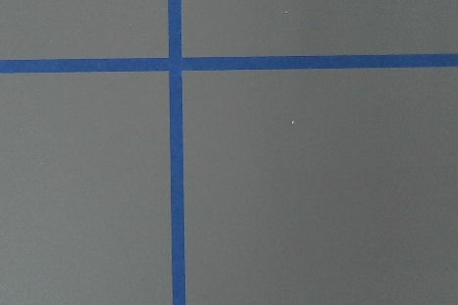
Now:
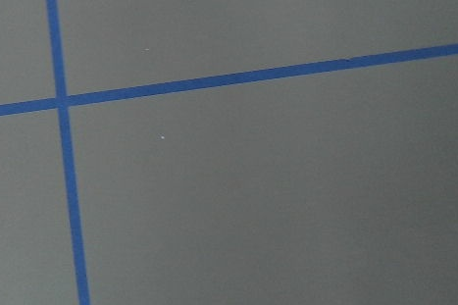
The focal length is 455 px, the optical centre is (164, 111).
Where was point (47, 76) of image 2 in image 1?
[161, 31]
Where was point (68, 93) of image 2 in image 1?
[183, 54]
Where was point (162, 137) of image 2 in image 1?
[290, 122]
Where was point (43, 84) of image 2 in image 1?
[154, 40]
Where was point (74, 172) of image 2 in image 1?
[180, 150]
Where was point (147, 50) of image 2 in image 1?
[286, 13]
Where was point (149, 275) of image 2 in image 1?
[255, 281]
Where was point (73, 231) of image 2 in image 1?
[171, 221]
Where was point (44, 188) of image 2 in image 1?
[142, 166]
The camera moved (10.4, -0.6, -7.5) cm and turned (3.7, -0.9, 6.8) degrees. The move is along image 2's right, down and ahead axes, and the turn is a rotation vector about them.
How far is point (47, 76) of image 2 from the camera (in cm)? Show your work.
Match in image 1: (161, 31)
Lens distortion: small
Corrected for the turn = (161, 31) rotated by (-3.7, 0.9, -6.8) degrees = (160, 61)
Parallax in x = 160 - 47 = 113 px
Pixels from centre = 160 - 164 = -4 px
Depth = (focal length * move right - pixels from centre * move ahead) / parallax = (455 * 10.4 - (-4) * (-7.5)) / 113 = (4732 - 30) / 113 = 4702 / 113 = 41.6 cm
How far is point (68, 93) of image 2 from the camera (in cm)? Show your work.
Match in image 1: (183, 54)
Lens distortion: small
Corrected for the turn = (183, 54) rotated by (-3.7, 0.9, -6.8) degrees = (185, 81)
Parallax in x = 185 - 68 = 117 px
Pixels from centre = 185 - 164 = 21 px
Depth = (focal length * move right - pixels from centre * move ahead) / parallax = (455 * 10.4 - 21 * (-7.5)) / 117 = (4732 - (-157.5)) / 117 = 4889.5 / 117 = 41.8 cm
